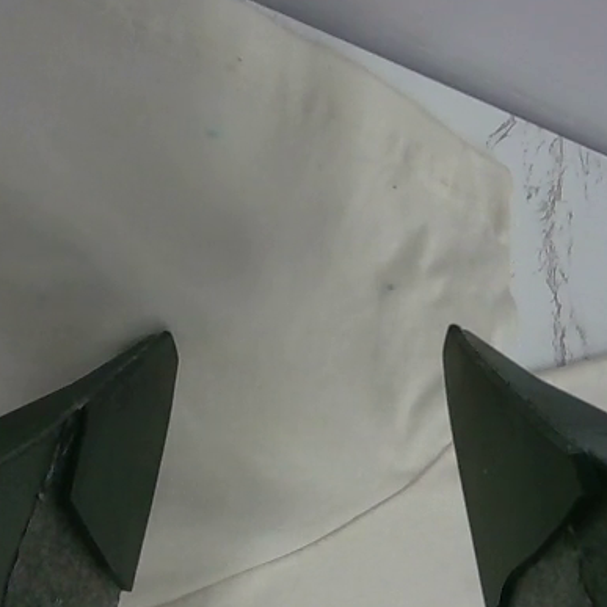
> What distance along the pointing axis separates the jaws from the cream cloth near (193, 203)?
Approximately 3 cm.
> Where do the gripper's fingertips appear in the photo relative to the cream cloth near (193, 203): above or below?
Below.
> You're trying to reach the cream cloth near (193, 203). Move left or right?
Left.
